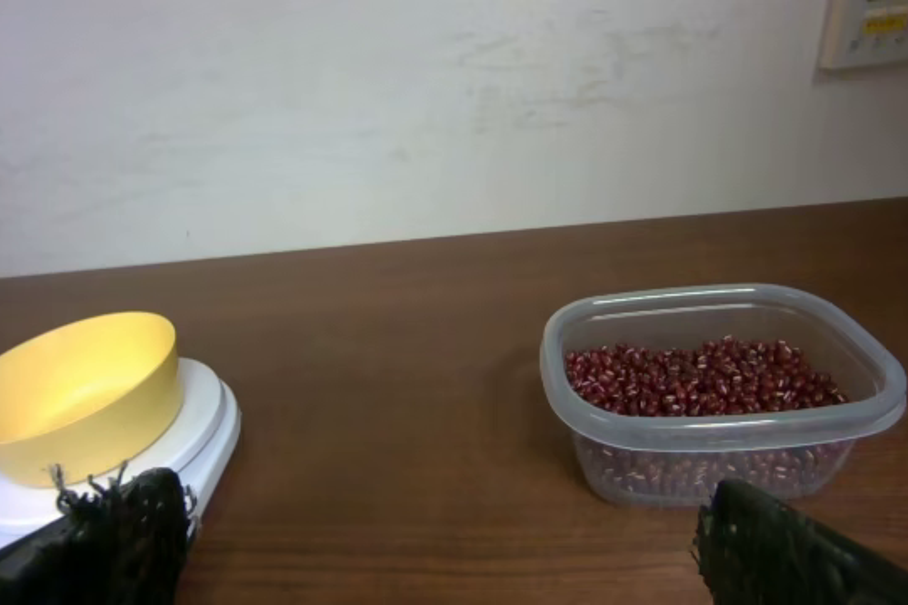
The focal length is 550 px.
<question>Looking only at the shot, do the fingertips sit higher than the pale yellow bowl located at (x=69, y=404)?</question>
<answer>No.</answer>
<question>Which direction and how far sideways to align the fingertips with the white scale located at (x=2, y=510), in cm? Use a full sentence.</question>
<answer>The lateral shift required before the jaws line up with the white scale located at (x=2, y=510) is 24.0 cm left.</answer>
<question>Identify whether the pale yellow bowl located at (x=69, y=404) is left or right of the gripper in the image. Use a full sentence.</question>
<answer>Relative to the gripper, the pale yellow bowl located at (x=69, y=404) is on the left.</answer>
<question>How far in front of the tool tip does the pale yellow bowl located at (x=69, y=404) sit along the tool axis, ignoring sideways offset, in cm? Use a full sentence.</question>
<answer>Along the tool axis, the pale yellow bowl located at (x=69, y=404) sits beyond the tool tip by 21.8 cm.</answer>
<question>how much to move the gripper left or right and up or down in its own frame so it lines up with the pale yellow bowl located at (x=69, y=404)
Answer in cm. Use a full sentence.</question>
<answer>The alignment correction needed for the pale yellow bowl located at (x=69, y=404) in the tool frame is 24.9 cm left and 13.5 cm down.</answer>
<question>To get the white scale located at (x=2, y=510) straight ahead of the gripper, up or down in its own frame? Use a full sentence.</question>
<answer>To aim directly at the white scale located at (x=2, y=510), the end effector must shift, in its own frame, down.</answer>
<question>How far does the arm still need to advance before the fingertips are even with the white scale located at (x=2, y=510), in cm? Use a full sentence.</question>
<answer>The forward offset of the white scale located at (x=2, y=510) from the gripper's fingertips along the gripper's axis is 14.2 cm.</answer>
